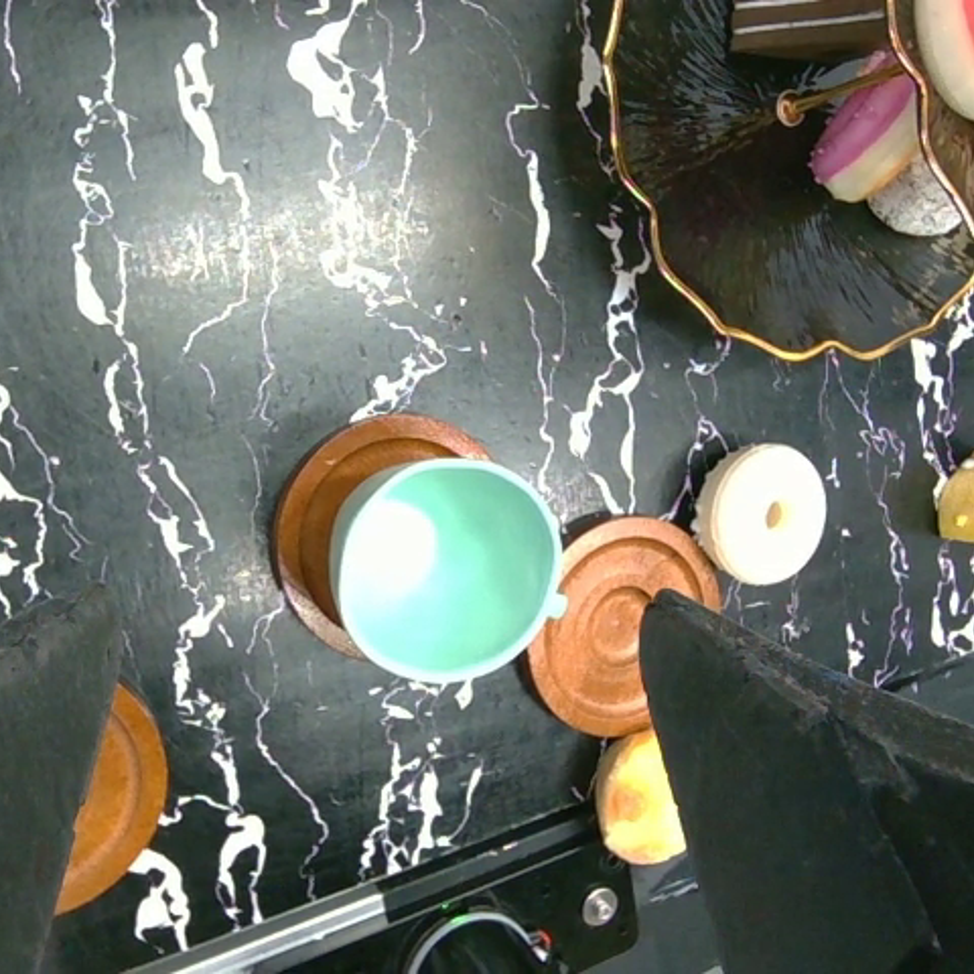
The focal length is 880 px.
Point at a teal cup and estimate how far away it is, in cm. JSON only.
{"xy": [445, 552], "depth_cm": 38.5}
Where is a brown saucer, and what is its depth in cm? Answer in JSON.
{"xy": [636, 557], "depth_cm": 42.6}
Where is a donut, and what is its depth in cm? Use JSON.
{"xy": [761, 498], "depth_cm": 42.2}
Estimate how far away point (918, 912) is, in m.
0.072
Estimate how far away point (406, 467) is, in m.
0.312
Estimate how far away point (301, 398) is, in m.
0.371
